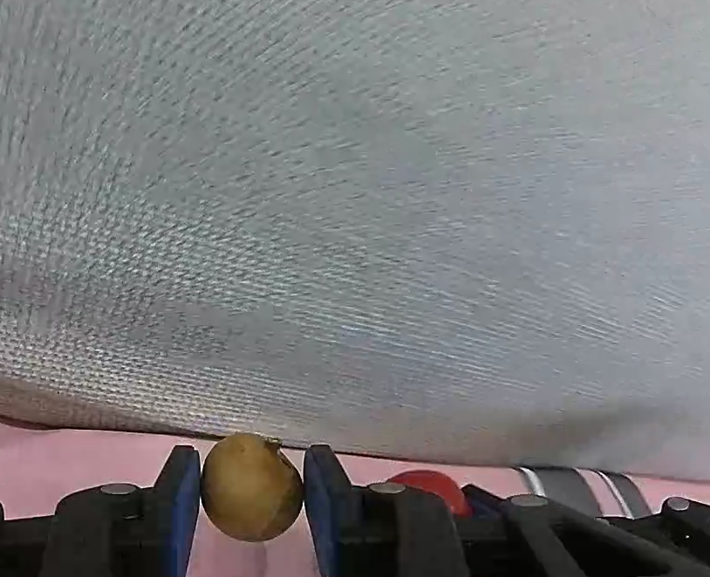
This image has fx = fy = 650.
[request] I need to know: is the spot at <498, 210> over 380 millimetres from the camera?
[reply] no
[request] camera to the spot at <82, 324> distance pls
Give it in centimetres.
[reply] 16.6
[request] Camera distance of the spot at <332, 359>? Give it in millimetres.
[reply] 198
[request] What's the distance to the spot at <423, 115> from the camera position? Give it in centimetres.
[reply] 16.0
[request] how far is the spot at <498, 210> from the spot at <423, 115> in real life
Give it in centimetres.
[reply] 3.9
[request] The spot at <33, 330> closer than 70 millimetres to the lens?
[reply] no
